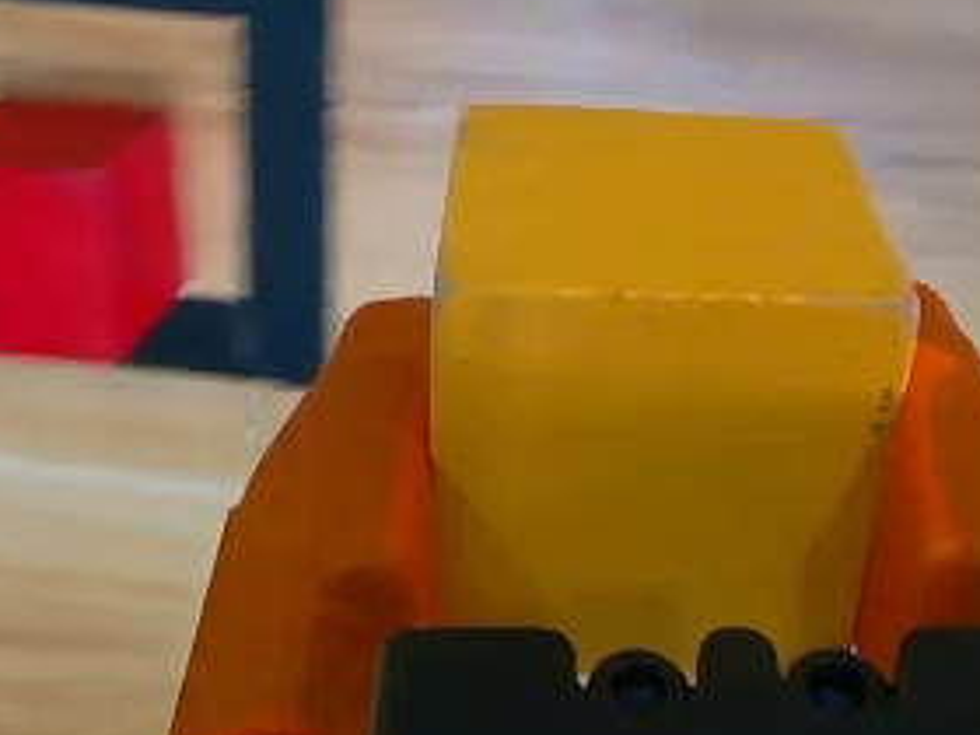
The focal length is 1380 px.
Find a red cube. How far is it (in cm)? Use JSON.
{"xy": [40, 239], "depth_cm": 25.8}
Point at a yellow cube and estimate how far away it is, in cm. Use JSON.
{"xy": [670, 292], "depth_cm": 11.4}
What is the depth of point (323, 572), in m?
0.103
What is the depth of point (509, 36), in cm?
26.9
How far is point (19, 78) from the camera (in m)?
0.285
